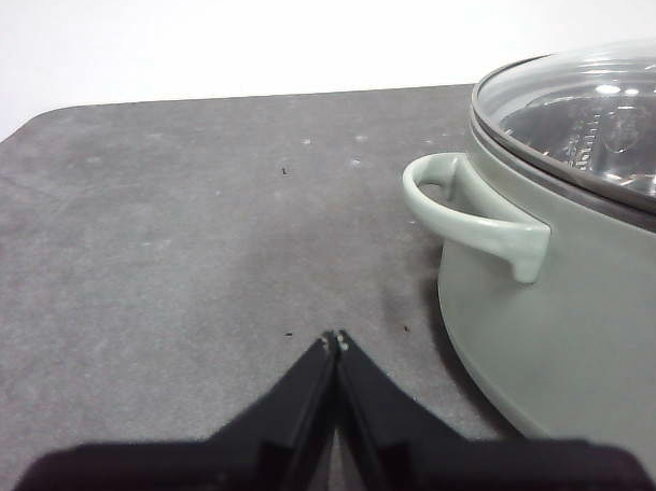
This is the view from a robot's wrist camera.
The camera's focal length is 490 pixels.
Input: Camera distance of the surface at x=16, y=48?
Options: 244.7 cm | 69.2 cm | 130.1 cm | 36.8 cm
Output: 69.2 cm
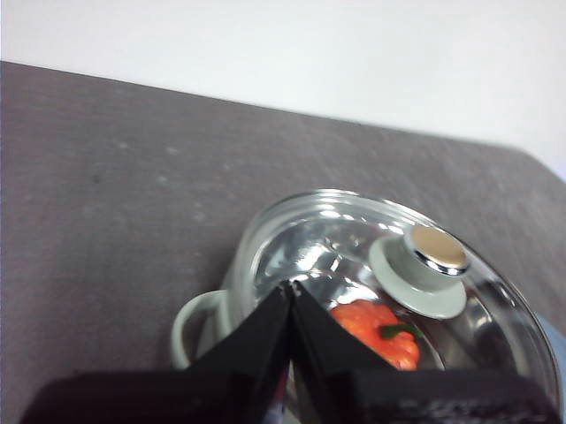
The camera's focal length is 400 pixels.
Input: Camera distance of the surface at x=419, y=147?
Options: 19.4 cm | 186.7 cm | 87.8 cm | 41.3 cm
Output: 87.8 cm
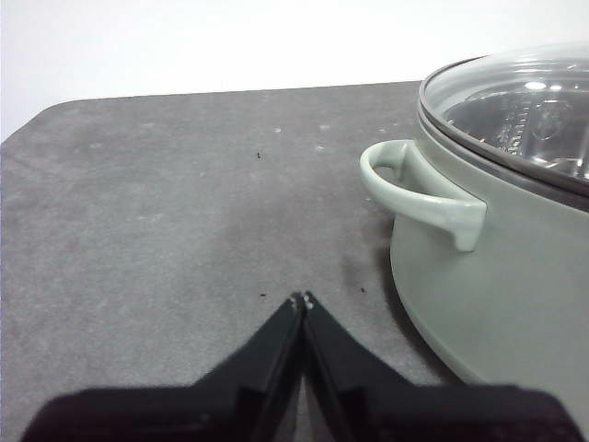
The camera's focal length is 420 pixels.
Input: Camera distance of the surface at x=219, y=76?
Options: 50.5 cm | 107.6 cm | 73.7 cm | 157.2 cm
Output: 73.7 cm
